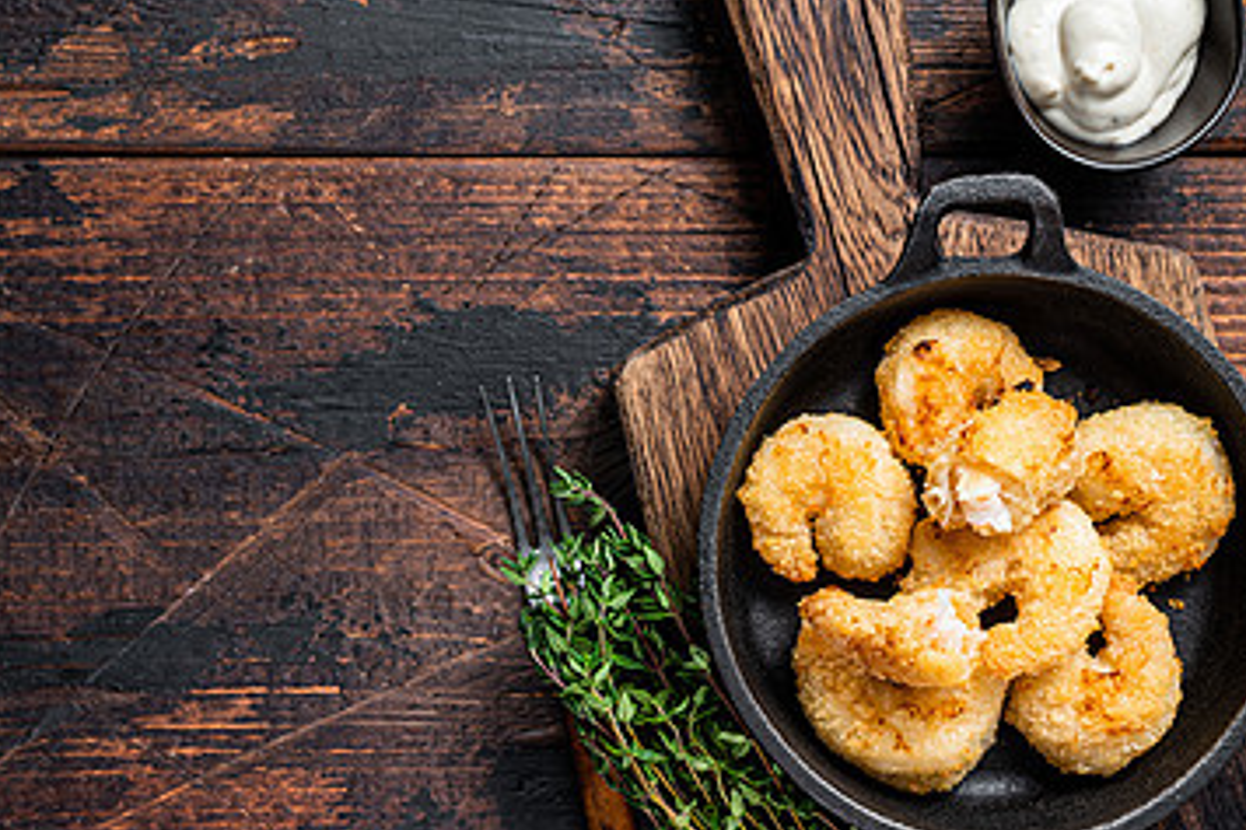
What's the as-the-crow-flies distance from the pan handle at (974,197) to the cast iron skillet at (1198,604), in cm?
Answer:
Looks like 16.3 centimetres.
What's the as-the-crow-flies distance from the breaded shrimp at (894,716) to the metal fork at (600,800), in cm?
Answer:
Looks like 11.2 centimetres.
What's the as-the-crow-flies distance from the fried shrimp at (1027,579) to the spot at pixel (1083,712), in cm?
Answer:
Looks like 4.8 centimetres.
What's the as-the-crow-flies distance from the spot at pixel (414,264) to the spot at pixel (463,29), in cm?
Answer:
Looks like 8.5 centimetres.
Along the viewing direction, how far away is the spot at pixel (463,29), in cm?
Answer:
Looks like 74.2 centimetres.
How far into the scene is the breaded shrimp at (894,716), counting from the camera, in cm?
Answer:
Around 65.5 centimetres.
